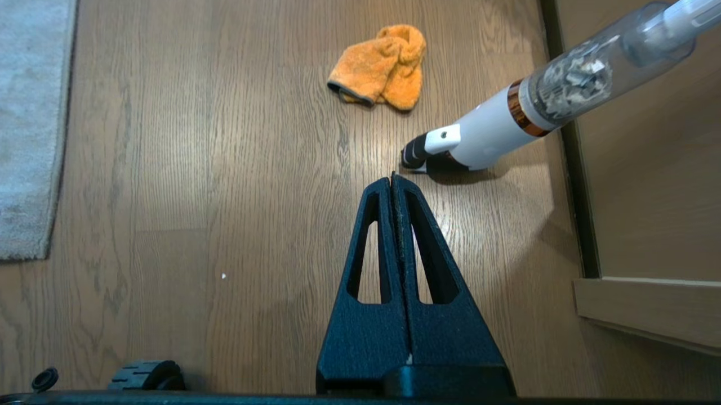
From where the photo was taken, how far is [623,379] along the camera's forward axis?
1.851ft

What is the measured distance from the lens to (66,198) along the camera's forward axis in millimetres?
645

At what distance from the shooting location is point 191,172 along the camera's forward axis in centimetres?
64.6

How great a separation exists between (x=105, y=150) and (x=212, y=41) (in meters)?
0.286

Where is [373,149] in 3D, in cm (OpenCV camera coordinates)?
(3.1, -9.2, 64.4)

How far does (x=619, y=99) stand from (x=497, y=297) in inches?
13.57

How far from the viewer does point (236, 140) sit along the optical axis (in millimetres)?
655

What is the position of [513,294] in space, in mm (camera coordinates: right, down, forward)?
(263, 156, 593)

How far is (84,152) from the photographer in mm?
660

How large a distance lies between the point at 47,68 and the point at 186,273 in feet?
1.592

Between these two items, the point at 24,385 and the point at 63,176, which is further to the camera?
the point at 63,176

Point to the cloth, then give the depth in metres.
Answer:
(381, 67), 0.638 metres

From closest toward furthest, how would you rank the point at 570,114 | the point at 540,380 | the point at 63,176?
1. the point at 570,114
2. the point at 540,380
3. the point at 63,176

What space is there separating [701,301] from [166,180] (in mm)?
769

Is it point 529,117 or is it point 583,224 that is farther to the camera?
point 583,224

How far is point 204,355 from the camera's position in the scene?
23.09 inches

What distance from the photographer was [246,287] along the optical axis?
1.984ft

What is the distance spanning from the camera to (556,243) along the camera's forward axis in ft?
1.996
